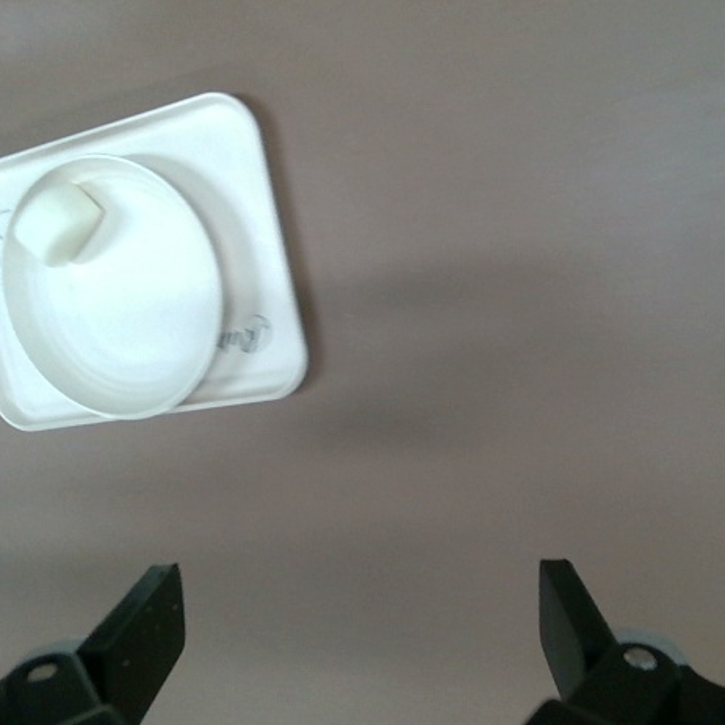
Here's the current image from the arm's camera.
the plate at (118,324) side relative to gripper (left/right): Left
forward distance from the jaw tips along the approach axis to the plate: 33 cm
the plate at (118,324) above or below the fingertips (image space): Above
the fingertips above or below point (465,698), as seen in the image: Above
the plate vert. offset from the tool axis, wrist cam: 4 cm up
